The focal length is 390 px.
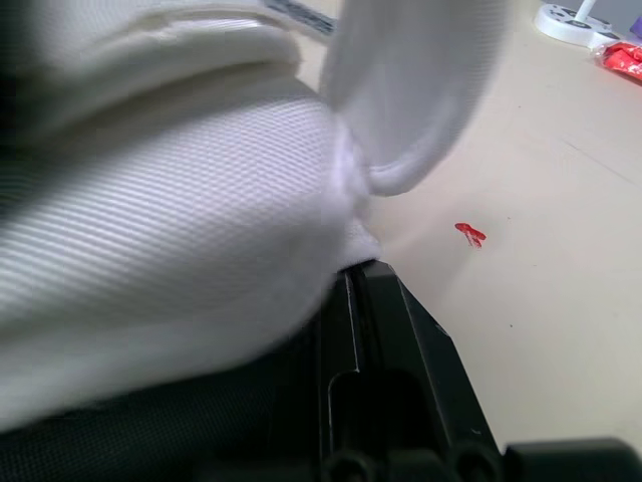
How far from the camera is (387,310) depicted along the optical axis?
0.066 m

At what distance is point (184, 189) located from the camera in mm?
55

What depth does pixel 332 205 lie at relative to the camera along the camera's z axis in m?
0.064

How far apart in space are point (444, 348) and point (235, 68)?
0.056 meters

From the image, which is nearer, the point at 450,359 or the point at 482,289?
the point at 450,359

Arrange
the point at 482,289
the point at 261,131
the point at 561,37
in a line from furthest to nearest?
1. the point at 561,37
2. the point at 482,289
3. the point at 261,131

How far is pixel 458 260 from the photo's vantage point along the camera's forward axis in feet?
0.422

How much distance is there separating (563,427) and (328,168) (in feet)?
0.291

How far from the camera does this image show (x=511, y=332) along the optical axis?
11.2cm

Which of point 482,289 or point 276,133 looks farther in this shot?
point 482,289

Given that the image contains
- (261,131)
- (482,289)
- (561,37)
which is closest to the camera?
(261,131)

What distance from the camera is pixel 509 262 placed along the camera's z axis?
133 mm

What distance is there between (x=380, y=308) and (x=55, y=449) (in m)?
0.059

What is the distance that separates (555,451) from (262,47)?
0.067 m

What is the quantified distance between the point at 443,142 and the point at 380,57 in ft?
0.063

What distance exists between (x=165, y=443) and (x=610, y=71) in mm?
384

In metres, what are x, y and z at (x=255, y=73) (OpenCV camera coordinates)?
(-0.011, -0.027, 0.063)

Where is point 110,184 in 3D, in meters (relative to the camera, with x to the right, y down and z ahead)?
(-0.029, -0.008, 0.054)

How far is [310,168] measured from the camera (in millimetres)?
63

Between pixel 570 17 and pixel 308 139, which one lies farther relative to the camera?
pixel 570 17

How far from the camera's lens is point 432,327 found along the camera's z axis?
66 millimetres

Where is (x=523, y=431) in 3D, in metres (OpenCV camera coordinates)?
(0.049, 0.045, 0.093)

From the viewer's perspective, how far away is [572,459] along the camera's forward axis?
0.044 m
